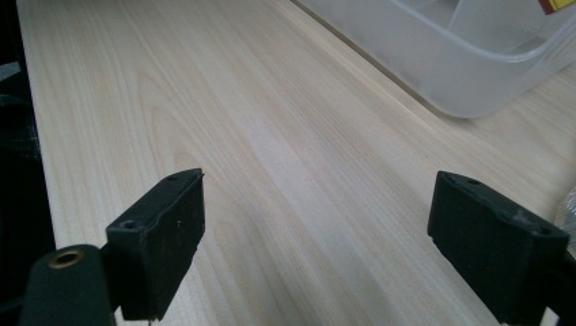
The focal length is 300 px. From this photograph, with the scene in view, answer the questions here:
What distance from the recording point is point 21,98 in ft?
0.837

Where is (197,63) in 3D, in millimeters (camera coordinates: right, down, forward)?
(-65, -73, 213)

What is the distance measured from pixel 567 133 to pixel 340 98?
13.1 centimetres

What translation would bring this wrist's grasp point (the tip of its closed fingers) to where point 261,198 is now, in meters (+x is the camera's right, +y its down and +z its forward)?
(-0.022, 0.010, 0.039)

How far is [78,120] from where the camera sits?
0.186m

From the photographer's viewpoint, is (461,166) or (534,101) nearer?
(461,166)

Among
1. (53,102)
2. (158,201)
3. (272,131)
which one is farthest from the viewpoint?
(53,102)

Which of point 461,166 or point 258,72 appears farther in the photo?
point 258,72

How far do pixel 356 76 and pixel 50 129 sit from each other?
19.9 cm

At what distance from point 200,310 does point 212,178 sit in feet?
0.212

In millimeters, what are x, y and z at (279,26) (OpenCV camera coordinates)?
(-6, -110, 235)

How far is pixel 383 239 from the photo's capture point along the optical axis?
138 mm

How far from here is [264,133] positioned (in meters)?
0.175

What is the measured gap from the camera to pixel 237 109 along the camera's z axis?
18.6 cm

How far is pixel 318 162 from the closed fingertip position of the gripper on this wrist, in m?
0.052

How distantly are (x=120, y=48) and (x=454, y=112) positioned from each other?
0.241 m

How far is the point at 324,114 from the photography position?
182mm

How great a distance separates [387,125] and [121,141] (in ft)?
0.522

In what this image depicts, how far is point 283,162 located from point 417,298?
9.0cm

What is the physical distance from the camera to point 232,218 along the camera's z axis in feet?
0.480

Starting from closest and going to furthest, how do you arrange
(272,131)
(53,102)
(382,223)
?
(382,223) → (272,131) → (53,102)

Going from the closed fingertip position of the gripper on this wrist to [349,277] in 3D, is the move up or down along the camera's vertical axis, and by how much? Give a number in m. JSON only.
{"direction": "down", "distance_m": 0.042}

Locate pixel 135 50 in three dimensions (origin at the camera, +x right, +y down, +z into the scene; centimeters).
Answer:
(-11.6, -8.6, 22.4)

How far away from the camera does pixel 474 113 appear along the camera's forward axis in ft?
0.541

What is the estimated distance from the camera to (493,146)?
16.5cm

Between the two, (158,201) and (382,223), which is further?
(382,223)

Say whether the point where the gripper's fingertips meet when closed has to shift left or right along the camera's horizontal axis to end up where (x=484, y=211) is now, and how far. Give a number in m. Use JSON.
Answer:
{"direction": "right", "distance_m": 0.035}
